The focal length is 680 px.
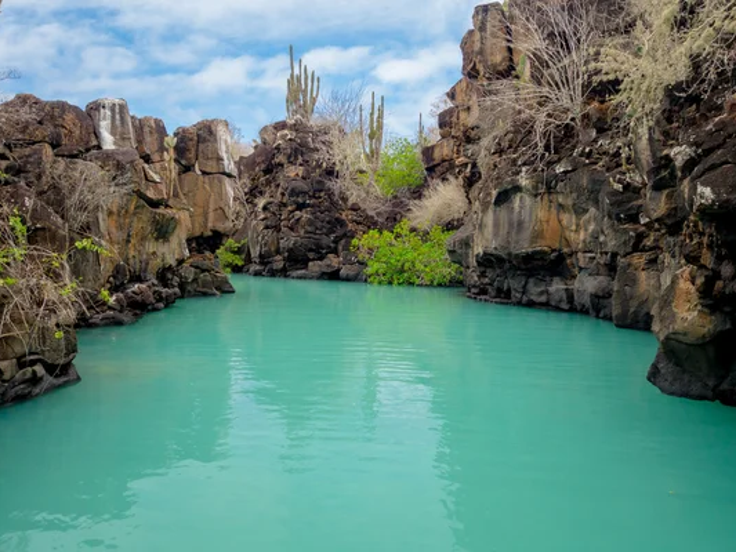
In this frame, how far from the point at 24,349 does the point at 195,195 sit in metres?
17.5

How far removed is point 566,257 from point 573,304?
1090mm

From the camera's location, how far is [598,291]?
14.0m

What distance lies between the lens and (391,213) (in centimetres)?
3279

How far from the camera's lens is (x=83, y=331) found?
11271mm

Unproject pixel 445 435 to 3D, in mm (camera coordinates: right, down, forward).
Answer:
(630, 1300, 5544)

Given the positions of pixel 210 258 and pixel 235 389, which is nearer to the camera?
pixel 235 389

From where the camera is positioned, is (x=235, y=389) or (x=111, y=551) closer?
(x=111, y=551)

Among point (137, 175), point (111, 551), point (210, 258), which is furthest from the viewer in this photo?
point (210, 258)

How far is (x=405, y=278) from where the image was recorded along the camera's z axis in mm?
26152

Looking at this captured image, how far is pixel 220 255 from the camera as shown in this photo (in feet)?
112

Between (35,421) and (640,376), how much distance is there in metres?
6.48

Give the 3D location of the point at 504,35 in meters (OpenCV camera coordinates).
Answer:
(4.07, -7.17, 20.26)

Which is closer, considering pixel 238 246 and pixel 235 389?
pixel 235 389

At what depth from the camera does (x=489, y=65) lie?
70.3 feet

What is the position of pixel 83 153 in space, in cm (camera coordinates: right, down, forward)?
(-563, -242, 1342)

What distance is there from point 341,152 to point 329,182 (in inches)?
116

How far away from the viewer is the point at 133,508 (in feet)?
13.0

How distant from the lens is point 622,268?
40.1 ft

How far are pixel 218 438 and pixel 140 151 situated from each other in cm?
1276

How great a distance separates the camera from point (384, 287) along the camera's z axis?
24.7m

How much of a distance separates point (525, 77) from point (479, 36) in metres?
4.38

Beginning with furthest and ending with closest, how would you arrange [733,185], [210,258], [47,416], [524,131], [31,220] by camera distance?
[210,258] > [524,131] > [31,220] > [47,416] > [733,185]
